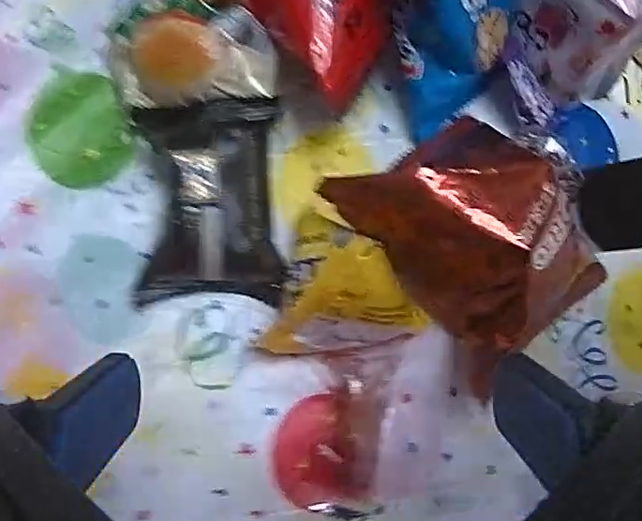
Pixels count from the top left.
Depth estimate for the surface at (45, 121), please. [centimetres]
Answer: 26.1cm
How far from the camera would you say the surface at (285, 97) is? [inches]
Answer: 10.9in
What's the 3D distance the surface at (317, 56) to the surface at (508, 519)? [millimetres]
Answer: 184mm
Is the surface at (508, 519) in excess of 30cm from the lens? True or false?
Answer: False
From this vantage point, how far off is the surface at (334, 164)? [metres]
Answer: 0.272m
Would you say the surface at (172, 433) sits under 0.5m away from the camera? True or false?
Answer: True
